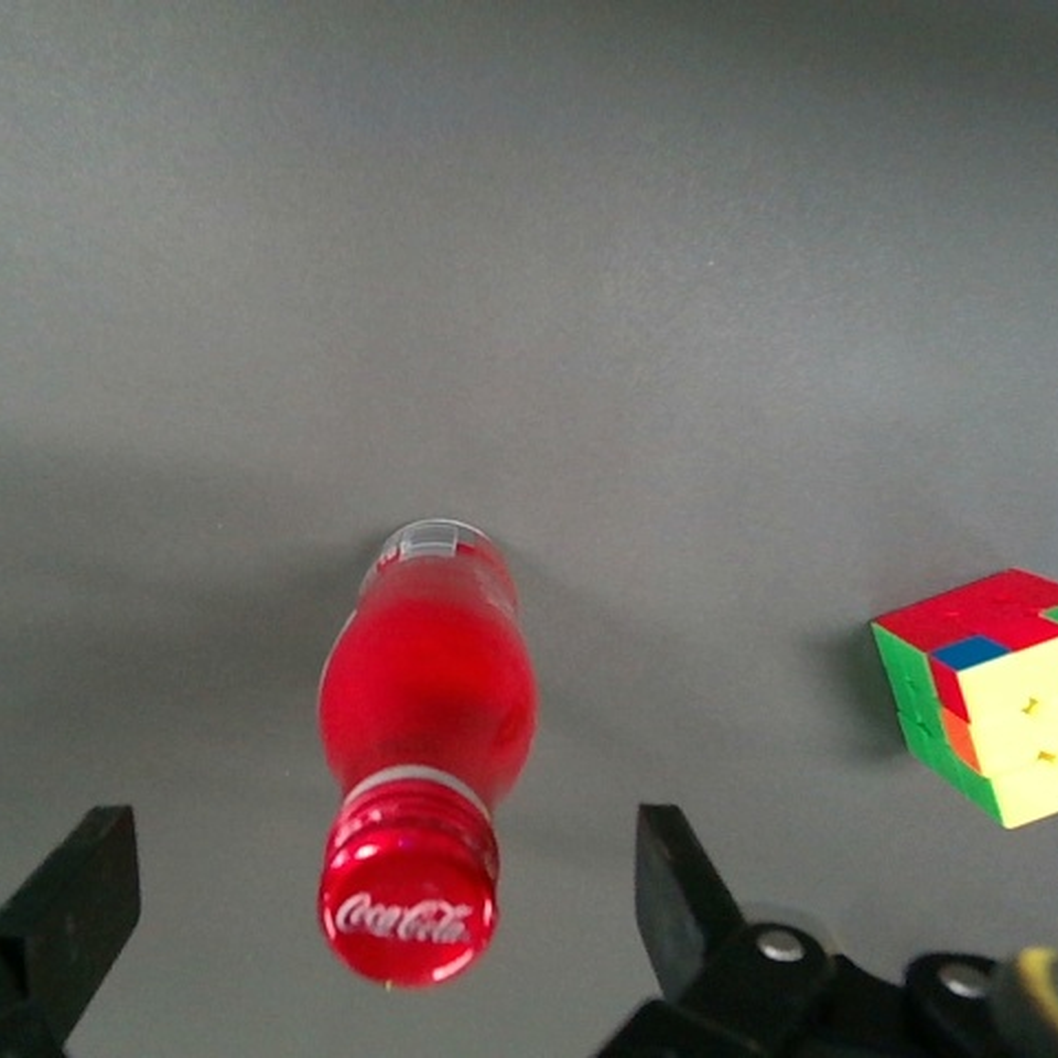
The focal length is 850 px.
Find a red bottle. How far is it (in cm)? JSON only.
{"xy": [428, 699], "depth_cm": 17.0}
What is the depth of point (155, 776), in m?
0.33
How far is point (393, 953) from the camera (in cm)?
13.1
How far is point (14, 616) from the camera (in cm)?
31.3
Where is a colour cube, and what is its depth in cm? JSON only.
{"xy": [1006, 666], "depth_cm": 25.9}
